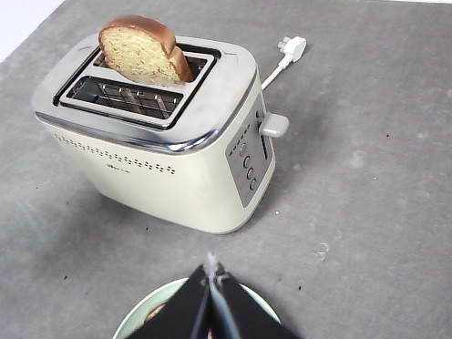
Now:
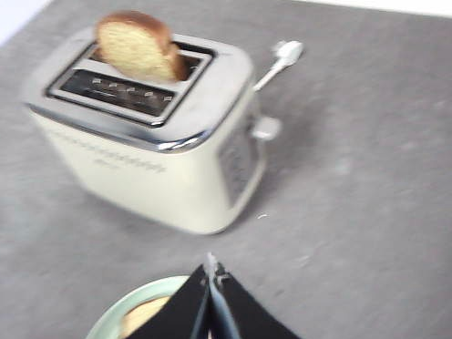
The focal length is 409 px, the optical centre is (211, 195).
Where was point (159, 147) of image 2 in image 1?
[168, 149]
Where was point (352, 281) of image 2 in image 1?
[370, 274]
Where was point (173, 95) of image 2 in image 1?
[179, 97]
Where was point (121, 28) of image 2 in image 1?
[125, 33]
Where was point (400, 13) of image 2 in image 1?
[406, 1]
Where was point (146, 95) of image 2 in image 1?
[152, 98]
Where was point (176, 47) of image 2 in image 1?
[180, 50]
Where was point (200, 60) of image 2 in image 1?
[205, 61]
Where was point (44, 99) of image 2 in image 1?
[53, 108]
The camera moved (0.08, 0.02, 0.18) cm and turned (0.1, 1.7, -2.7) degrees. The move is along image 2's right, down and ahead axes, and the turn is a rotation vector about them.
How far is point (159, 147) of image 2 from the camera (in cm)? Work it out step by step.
Same point in image 1: (168, 149)
Lens distortion: small
Corrected for the turn = (168, 149) rotated by (-0.1, -1.7, 2.7) degrees = (158, 147)
Shift in x = 158 − 159 = -1 px, too small to triangulate
Depth ≈ 38.2 cm
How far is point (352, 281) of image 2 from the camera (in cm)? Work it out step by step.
Same point in image 1: (370, 274)
Lens distortion: small
Corrected for the turn = (370, 274) rotated by (-0.1, -1.7, 2.7) degrees = (352, 281)
Shift in x = 352 − 352 = 0 px, too small to triangulate
Depth ≈ 45.5 cm
